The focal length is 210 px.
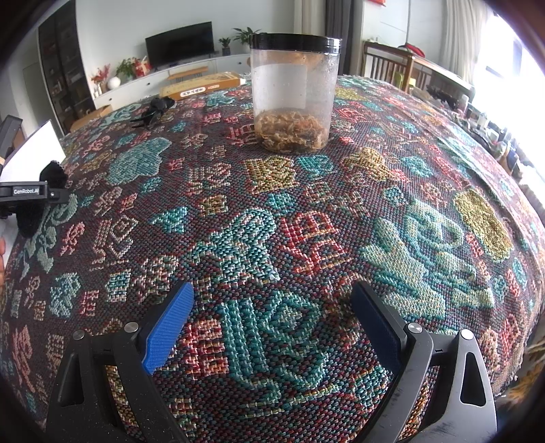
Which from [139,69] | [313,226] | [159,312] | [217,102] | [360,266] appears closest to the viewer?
[159,312]

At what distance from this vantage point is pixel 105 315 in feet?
0.324

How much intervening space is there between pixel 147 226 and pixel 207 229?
52 mm

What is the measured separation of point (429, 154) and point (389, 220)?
0.173 metres

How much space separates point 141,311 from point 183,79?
279.9 cm

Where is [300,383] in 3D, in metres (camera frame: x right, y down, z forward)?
(0.015, 0.077, 0.081)

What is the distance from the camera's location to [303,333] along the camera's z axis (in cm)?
9.8

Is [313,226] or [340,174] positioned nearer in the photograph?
[313,226]

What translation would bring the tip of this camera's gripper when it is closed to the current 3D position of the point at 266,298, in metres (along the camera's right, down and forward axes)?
(-0.003, 0.003, -0.018)

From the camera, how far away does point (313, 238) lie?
0.136m

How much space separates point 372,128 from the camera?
246mm

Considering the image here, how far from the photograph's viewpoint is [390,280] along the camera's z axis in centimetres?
11.3

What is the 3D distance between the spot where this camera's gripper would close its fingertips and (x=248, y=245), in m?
0.028

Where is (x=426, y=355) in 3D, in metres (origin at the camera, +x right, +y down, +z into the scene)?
(0.055, 0.045, 0.047)

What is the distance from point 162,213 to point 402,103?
0.520 metres

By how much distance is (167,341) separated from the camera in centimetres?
7.5

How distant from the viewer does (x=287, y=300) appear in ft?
0.361

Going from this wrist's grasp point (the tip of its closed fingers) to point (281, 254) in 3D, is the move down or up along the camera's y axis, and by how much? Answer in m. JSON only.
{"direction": "up", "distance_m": 0.019}

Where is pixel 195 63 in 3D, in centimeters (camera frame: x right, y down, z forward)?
(-90.3, -196.2, 185.7)

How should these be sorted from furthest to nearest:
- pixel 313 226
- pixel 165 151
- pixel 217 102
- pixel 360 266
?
pixel 217 102
pixel 165 151
pixel 313 226
pixel 360 266

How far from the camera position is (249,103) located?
0.300 metres

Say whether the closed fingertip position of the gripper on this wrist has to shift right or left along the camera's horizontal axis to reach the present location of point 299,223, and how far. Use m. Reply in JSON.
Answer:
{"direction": "right", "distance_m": 0.019}

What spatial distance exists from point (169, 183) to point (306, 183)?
124 millimetres

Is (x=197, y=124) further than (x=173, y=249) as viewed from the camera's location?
Yes

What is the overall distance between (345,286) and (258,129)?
0.169 m

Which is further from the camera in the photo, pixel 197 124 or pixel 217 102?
pixel 217 102

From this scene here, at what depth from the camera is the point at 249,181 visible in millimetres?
173
